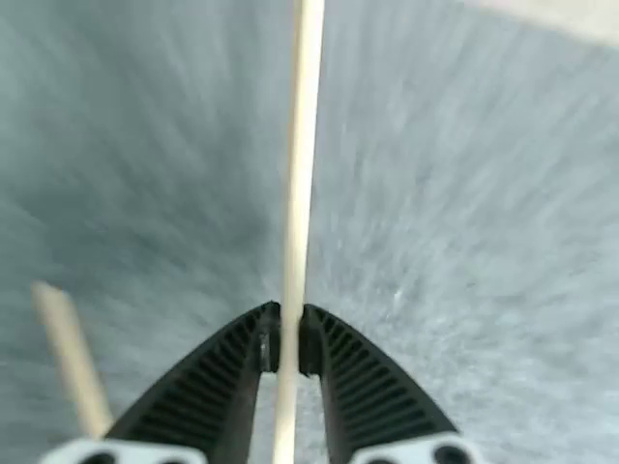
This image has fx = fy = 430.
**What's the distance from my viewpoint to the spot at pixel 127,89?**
15.7 cm

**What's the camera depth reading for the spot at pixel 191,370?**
9.4 cm

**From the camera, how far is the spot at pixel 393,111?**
15.8 cm

